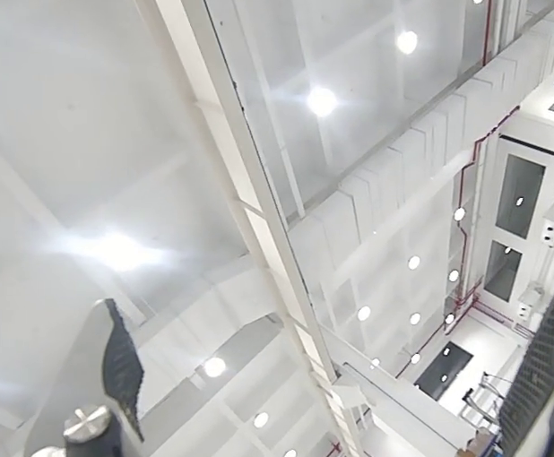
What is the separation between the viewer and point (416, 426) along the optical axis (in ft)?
17.737

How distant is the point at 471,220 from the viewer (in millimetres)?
7446

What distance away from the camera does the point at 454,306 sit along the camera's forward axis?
7.625 m

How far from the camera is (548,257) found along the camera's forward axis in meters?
6.923
